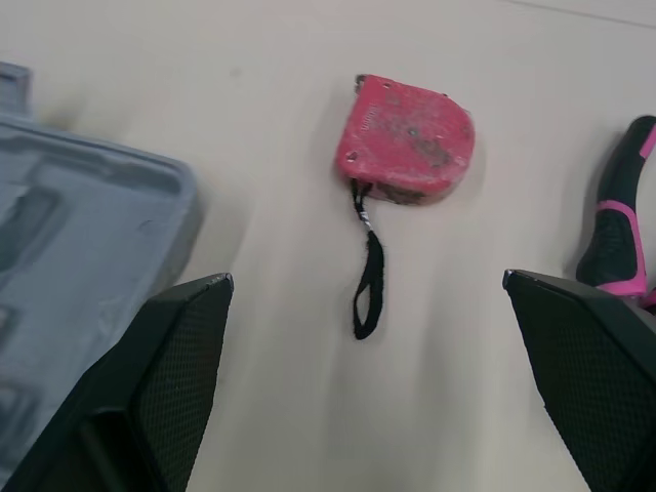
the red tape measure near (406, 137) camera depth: 17.7 centimeters
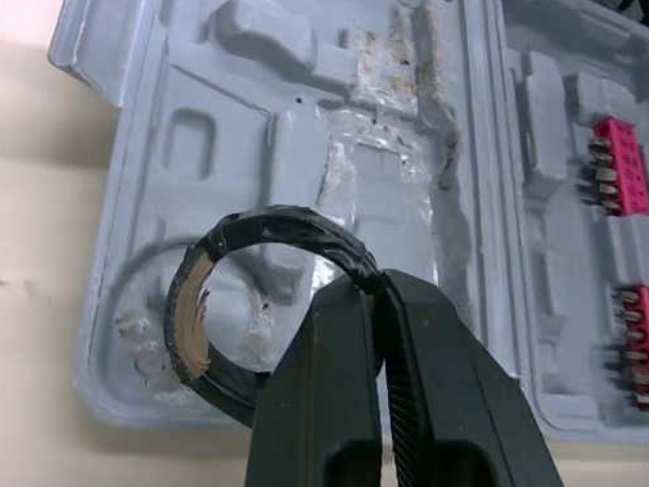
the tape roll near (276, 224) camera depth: 8.6 centimeters
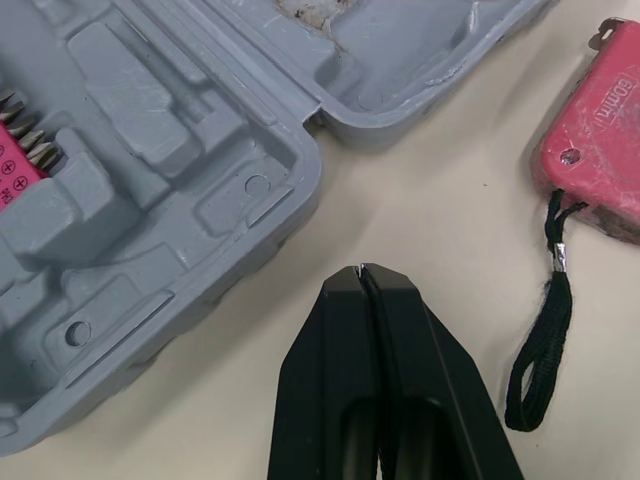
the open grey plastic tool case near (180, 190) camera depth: 12.6 centimeters
